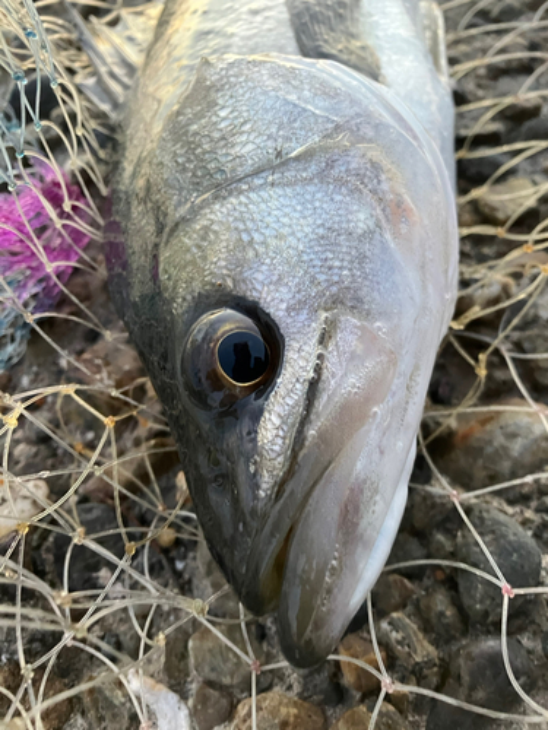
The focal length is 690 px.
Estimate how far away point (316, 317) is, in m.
0.148
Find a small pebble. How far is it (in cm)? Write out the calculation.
Position in the image: (506, 558)
Edge pixels: (487, 622), (501, 513)
Span in the image = √((501 − 487)² + (622 − 513)²) = 110 px
True span ≈ 2.8 cm
Distance = focal length × true span ÷ span in the image = 690 × 2.8 ÷ 110 = 17.6 cm
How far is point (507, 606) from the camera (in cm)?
17.0
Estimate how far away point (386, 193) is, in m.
0.165
